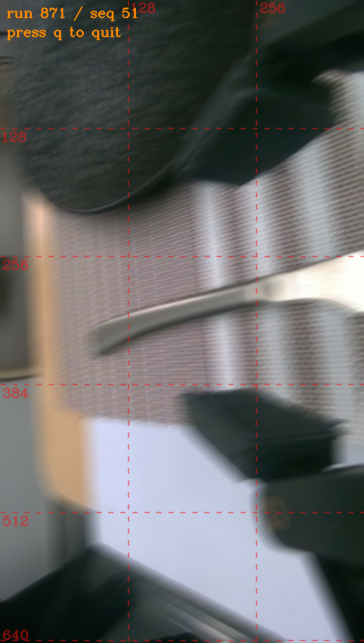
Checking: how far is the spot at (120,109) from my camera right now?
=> 168 millimetres.
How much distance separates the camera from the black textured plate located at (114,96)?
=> 172 millimetres.
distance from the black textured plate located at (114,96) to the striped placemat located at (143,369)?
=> 145 millimetres.
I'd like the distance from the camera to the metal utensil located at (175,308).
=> 155 millimetres.
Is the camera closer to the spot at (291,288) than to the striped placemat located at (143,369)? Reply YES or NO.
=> YES.
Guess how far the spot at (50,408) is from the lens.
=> 262 millimetres.
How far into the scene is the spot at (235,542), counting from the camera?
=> 138 millimetres.
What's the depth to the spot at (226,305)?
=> 137 millimetres.
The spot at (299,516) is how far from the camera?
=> 55 millimetres.
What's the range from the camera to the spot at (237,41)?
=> 116 millimetres.
